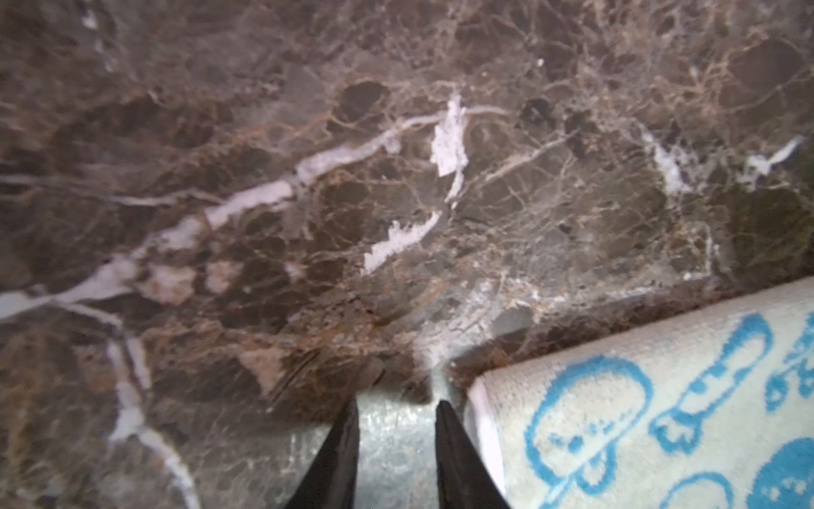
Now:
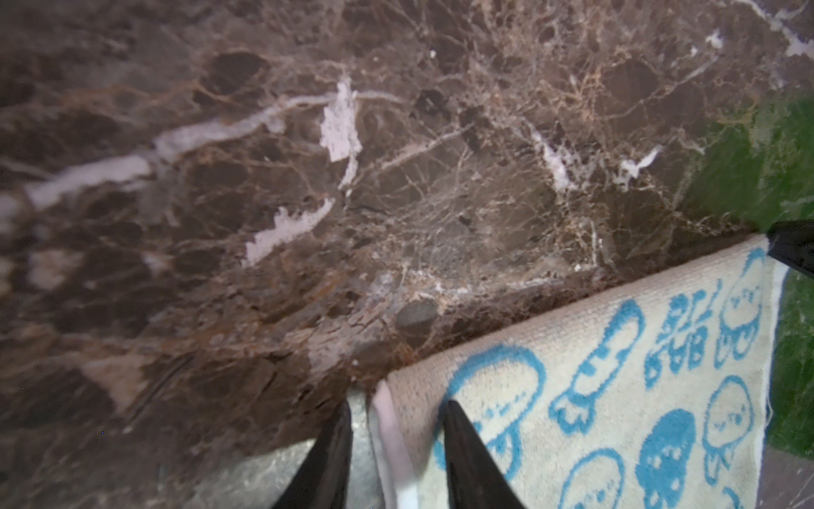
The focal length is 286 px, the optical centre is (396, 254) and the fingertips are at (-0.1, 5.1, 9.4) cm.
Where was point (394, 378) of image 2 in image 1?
[490, 376]
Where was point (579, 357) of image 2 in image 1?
[691, 374]
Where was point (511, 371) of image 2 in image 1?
[615, 384]
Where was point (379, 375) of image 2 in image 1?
[474, 376]
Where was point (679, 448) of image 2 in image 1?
[804, 481]
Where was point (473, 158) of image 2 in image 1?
[577, 165]
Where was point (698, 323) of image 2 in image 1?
out of view
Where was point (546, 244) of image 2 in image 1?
[652, 252]
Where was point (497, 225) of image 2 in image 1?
[599, 233]
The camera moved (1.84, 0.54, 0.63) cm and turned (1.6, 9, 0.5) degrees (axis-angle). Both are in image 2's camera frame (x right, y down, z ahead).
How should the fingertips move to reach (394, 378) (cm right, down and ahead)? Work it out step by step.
Same point in image 1: (490, 376)
Lens distortion: small
Corrected for the turn = (490, 376) rotated by (-1.6, -9, -0.5) degrees = (444, 380)
Shift in x = 444 - 394 = 50 px
Pixels from centre = 444 - 396 = 48 px
Depth = (focal length * move right - pixels from centre * move ahead) / shift = (286 * 1.84 - 48 * 0.63) / 50 = (526.24 - 30.24) / 50 = 496 / 50 = 9.9 cm
Right of the camera: about -0.1 cm
Down from the camera: about 4.0 cm
Offset = (right, down, depth) - fingertips = (-0.1, 4.0, 9.9) - (-0.1, 5.1, 9.4) = (0.0, -1.1, 0.5) cm
Between the fingers? maybe
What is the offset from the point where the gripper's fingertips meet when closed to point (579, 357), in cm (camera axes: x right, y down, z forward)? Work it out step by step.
Same point in image 1: (691, 374)
Lens distortion: small
Corrected for the turn = (691, 374) rotated by (-1.6, -9, -0.5) degrees = (614, 365)
Shift in x = 614 - 579 = 35 px
Pixels from centre = 614 - 396 = 218 px
Depth = (focal length * move right - pixels from centre * move ahead) / shift = (286 * 1.84 - 218 * 0.63) / 35 = (526.24 - 137.34) / 35 = 388.9 / 35 = 11.1 cm
Right of the camera: about 7.1 cm
Down from the camera: about 3.8 cm
Offset = (right, down, depth) - fingertips = (7.1, 3.8, 11.1) - (-0.1, 5.1, 9.4) = (7.2, -1.3, 1.7) cm
Between the fingers? no
